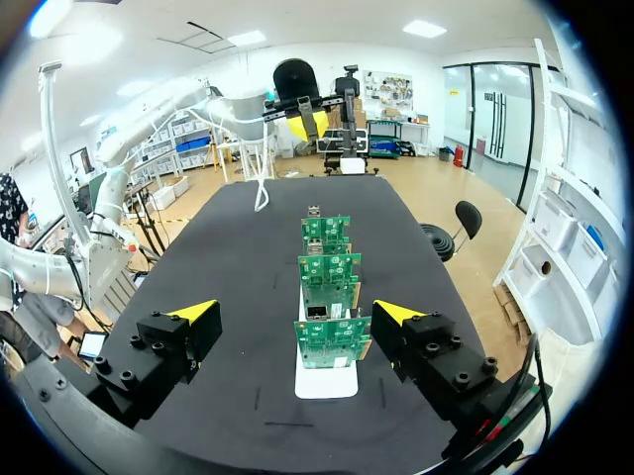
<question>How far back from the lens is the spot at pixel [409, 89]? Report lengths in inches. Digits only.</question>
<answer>128.0</answer>
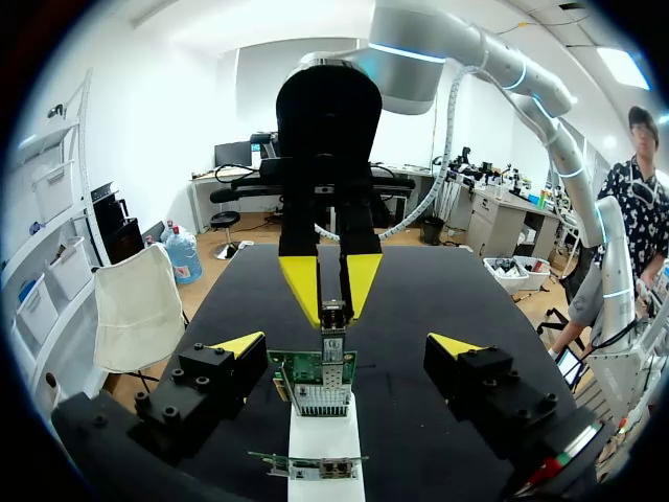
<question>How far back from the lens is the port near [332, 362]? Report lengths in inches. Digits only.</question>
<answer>5.4</answer>
